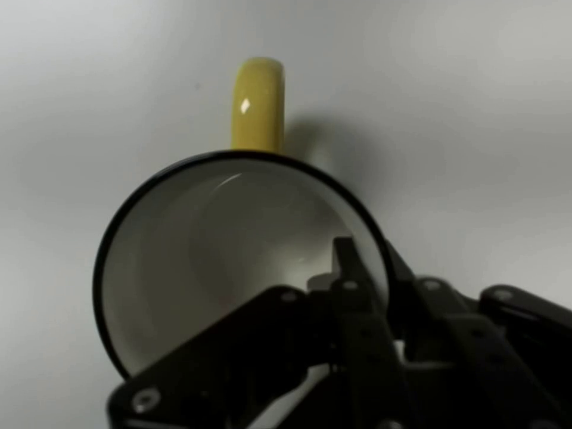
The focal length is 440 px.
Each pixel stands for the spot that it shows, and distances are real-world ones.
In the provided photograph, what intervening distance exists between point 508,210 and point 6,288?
27.8 centimetres

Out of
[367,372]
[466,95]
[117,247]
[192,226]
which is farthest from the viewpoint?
[466,95]

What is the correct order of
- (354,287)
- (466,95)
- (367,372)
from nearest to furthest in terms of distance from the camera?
(367,372) < (354,287) < (466,95)

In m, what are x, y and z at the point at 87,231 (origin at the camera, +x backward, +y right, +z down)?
(-0.239, -0.108, 0.009)

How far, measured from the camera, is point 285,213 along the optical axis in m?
0.21

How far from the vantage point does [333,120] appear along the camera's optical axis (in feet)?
0.73

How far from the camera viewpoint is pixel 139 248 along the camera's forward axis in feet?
0.55

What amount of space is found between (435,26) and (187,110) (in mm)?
129

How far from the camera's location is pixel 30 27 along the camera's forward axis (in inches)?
8.61

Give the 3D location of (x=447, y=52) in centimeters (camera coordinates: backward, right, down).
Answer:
(-21.4, 7.9, -7.9)

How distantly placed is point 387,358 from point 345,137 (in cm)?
15.1

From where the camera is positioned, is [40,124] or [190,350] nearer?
[190,350]

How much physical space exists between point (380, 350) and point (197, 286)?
11.5cm

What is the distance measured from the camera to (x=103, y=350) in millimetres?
253

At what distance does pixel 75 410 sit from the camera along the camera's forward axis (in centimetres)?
26.0

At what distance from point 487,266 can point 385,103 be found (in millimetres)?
103

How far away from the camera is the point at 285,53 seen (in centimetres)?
21.6

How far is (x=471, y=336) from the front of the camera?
9.7 cm

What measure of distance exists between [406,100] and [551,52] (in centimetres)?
7.2

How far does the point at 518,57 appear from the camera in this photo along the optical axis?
0.698 feet

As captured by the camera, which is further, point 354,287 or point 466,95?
point 466,95

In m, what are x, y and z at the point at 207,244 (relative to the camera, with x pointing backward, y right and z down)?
(-0.196, -0.035, 0.014)
